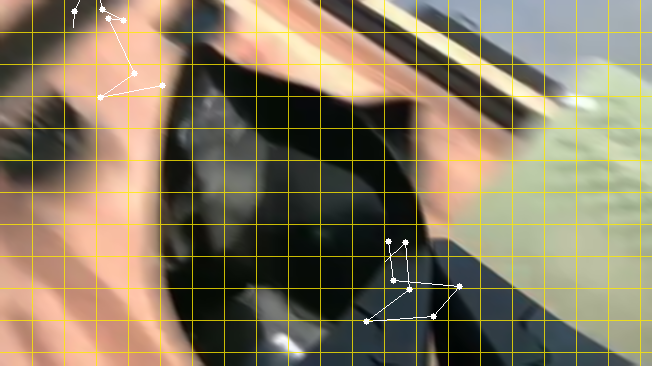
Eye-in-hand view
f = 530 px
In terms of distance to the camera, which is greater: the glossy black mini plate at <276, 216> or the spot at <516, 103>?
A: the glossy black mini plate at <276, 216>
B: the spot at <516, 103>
B
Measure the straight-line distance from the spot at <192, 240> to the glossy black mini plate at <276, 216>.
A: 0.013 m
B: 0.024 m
B
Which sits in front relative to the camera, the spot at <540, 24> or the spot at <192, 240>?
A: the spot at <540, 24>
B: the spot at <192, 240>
B
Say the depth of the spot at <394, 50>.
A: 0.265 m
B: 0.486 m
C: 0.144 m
B
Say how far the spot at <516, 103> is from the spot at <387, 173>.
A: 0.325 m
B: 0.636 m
A
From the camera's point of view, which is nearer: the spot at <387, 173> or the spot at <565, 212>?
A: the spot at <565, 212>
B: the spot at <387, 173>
B
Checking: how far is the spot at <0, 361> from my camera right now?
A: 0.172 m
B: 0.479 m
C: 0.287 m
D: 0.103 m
B
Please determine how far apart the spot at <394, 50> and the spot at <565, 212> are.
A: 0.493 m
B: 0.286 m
B
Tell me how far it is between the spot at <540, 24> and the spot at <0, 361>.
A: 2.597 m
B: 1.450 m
B
